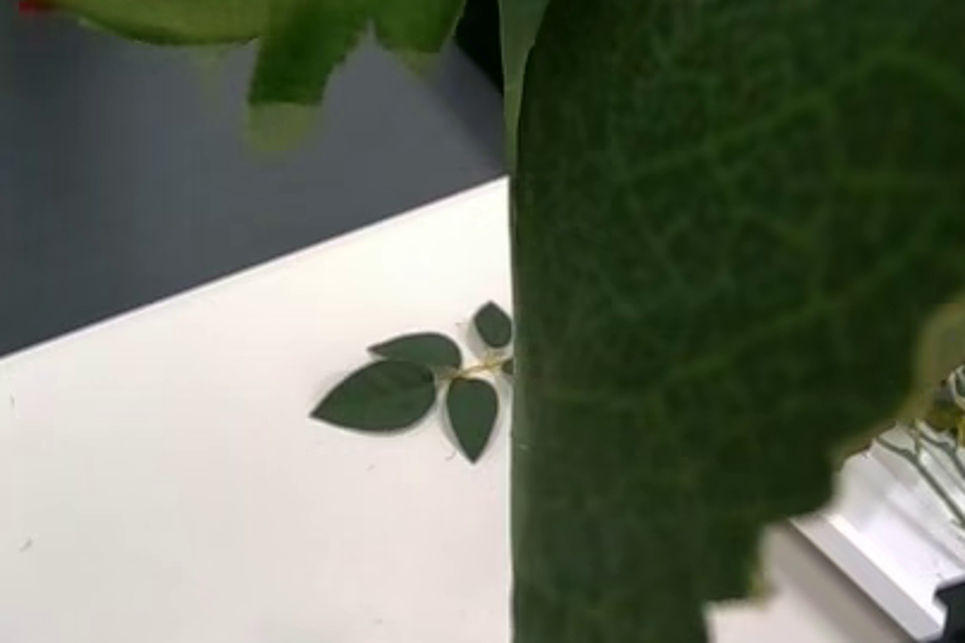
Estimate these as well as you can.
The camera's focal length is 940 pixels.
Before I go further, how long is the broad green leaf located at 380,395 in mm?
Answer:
~64 millimetres.
